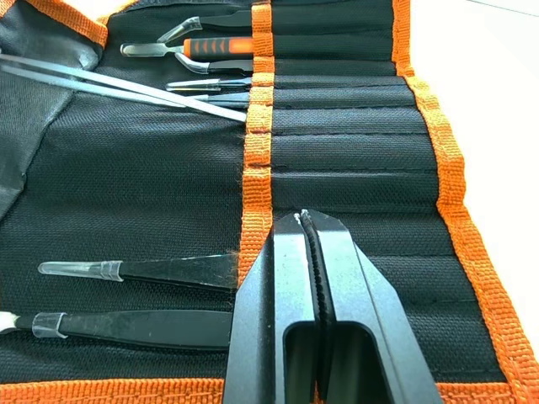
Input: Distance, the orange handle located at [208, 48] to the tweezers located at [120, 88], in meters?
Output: 0.049 m
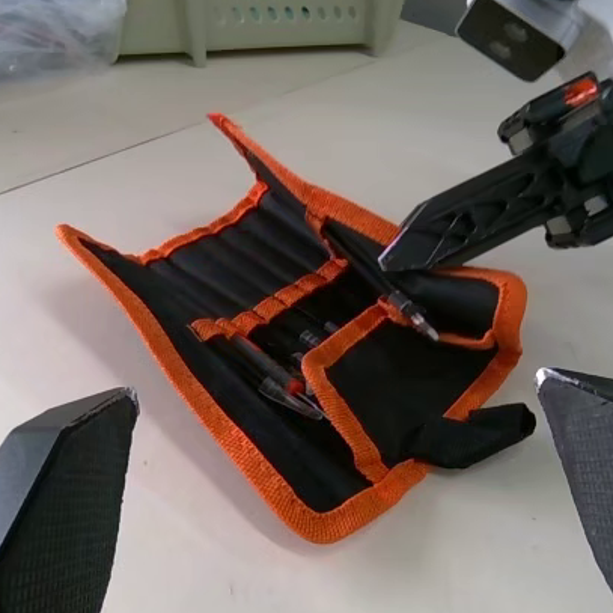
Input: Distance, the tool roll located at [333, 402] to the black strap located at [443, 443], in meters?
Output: 0.043 m
